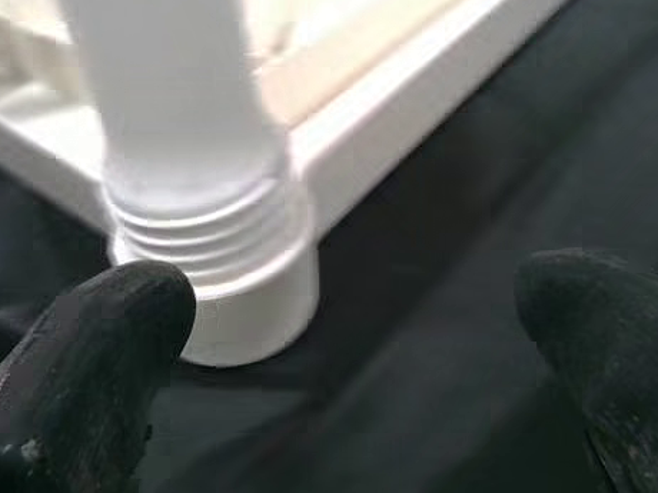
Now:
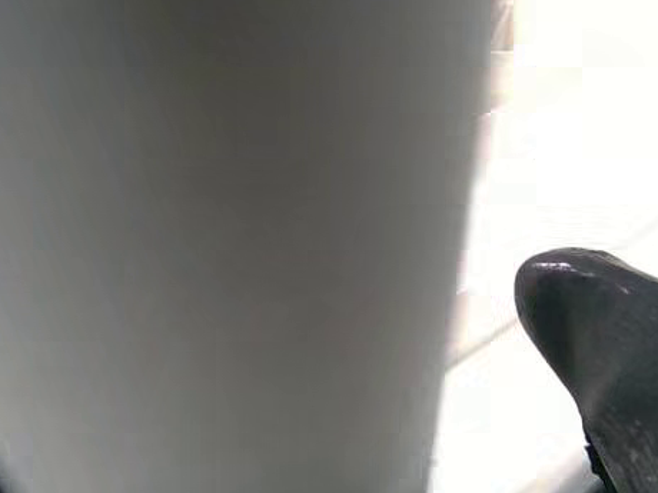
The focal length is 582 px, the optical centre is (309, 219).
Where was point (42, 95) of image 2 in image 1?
out of view
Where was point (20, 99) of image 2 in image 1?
out of view
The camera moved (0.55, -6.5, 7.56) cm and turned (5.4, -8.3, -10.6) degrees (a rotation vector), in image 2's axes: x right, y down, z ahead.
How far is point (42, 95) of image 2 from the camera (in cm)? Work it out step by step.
Match in image 1: out of view, so can't triangulate
Depth ≈ 3.6 cm
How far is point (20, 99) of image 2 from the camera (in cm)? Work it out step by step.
Match in image 1: out of view, so can't triangulate
Depth ≈ 3.6 cm
